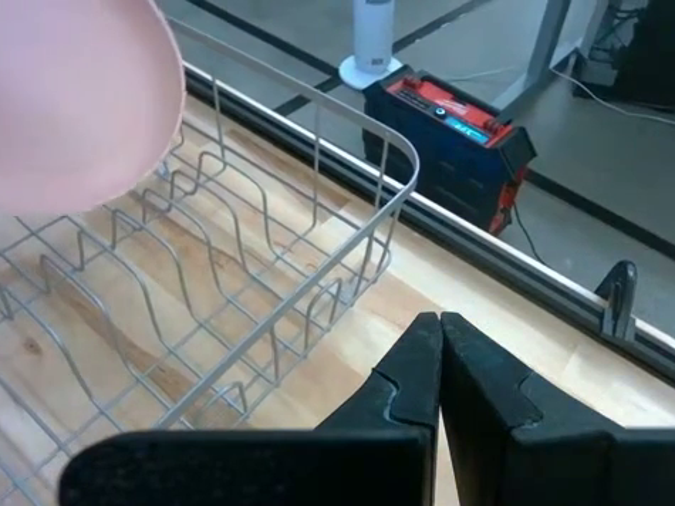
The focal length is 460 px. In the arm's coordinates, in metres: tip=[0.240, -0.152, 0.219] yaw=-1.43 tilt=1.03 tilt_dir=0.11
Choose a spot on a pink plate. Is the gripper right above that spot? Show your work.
Pink plate: pixel (53, 98)
Going straight down, the gripper lands: below the image
Error right in the image ≈ -0.217 m
Error up in the image ≈ 0.185 m
Image right, in the arm's axes = (cos(yaw), sin(yaw)) = (cos(-1.43), sin(-1.43)) = (0.140, -0.990)
Image up, in the arm's axes = (-sin(yaw), cos(yaw)) = (0.990, 0.140)
Move = error right × image right + error up × image up = -0.217 × (0.140, -0.990) + 0.185 × (0.990, 0.140) = (0.153, 0.241) m
Target = tip + move = (0.240, -0.152) + (0.153, 0.241) = (0.393, 0.089) m
Distance to move = √(0.153² + 0.241²) = 0.285 m
Lined up (within 0.02 m)? 0.285 ≥ 0.02, so no
